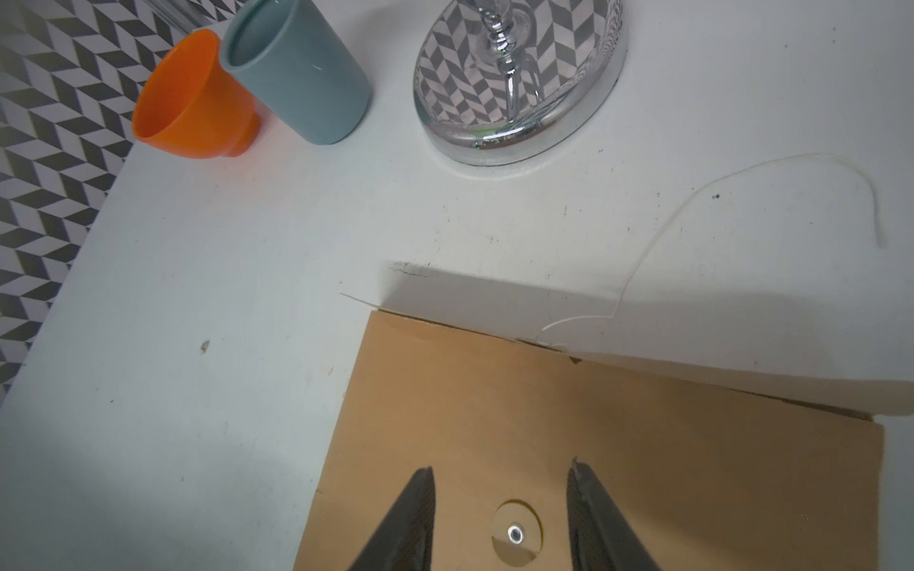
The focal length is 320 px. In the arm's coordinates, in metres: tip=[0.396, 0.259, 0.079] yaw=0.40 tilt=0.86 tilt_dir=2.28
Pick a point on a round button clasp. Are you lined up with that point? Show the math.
Round button clasp: at (515, 534)
Spot straight below the gripper: (530, 458)
Error right in the picture ≈ -0.008 m
Error up in the picture ≈ -0.029 m
Picture right, in the arm's axes = (cos(yaw), sin(yaw)) = (cos(0.40), sin(0.40)) = (0.921, 0.389)
Picture up, in the arm's axes = (-sin(yaw), cos(yaw)) = (-0.389, 0.921)
Move = error right × picture right + error up × picture up = -0.008 × (0.921, 0.389) + (-0.029) × (-0.389, 0.921) = (0.004, -0.030) m
New position = tip + move = (0.396, 0.259) + (0.004, -0.030) = (0.400, 0.229) m
Length of the move = √(0.004² + (-0.030)²) = 0.030 m
Lined up (within 0.02 m)? 0.030 ≥ 0.02, so no
